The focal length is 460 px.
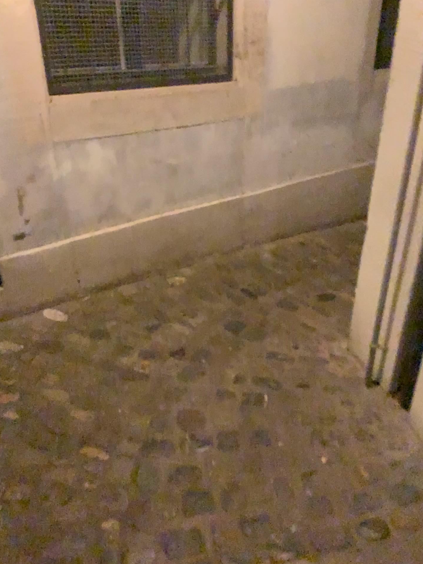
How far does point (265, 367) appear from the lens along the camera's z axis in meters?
1.89

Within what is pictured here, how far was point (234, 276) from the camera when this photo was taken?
8.55 ft

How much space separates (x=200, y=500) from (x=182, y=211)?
5.18 feet

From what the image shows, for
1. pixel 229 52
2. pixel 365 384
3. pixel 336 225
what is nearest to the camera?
pixel 365 384

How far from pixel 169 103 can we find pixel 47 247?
36.3 inches

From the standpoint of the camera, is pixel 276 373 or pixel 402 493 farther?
pixel 276 373

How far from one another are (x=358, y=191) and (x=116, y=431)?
275 cm

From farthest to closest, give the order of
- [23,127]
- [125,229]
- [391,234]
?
[125,229], [23,127], [391,234]

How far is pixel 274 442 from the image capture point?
1547mm

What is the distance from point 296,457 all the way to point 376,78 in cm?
278

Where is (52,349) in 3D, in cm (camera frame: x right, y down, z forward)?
(-67, 29, 197)

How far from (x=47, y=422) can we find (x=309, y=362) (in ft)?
3.37

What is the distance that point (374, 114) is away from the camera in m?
3.32

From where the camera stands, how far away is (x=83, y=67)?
203cm

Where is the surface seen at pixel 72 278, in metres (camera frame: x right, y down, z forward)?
(-0.68, -0.02, 2.27)

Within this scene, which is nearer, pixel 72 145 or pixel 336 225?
pixel 72 145

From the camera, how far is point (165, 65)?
2299mm

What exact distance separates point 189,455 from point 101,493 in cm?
29

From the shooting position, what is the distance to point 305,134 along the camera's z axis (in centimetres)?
297

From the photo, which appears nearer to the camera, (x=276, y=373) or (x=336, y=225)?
(x=276, y=373)

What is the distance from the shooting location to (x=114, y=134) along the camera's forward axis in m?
2.15

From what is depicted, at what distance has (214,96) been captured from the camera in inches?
96.2

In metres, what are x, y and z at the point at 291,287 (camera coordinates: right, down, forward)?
(0.43, 0.03, 2.51)
